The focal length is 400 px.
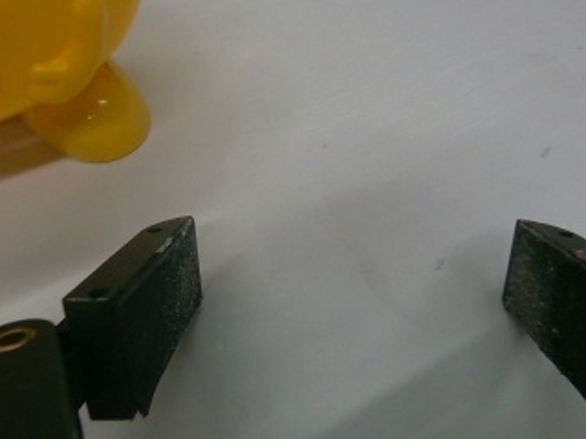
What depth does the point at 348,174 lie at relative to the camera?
0.12m

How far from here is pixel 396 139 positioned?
0.12 metres

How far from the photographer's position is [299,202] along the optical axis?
0.11 meters

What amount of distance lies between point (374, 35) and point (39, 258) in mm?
133

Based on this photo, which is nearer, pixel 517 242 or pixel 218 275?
pixel 517 242

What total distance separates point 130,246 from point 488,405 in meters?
0.08

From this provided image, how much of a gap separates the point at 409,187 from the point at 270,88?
5.9cm

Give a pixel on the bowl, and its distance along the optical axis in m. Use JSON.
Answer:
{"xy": [26, 74], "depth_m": 0.086}

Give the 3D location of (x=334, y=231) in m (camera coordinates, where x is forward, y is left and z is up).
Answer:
(0.109, -0.011, -0.003)

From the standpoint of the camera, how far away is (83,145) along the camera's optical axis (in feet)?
0.39

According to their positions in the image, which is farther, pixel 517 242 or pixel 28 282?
pixel 28 282

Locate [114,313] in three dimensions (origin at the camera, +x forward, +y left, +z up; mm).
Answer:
(60, 26, -14)

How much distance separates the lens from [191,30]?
15.2cm

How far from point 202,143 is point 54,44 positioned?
4.8 cm

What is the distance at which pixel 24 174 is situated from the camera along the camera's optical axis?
12.2cm

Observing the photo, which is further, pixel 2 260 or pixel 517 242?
pixel 2 260

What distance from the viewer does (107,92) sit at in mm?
116

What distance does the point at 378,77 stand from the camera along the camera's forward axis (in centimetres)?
13.7
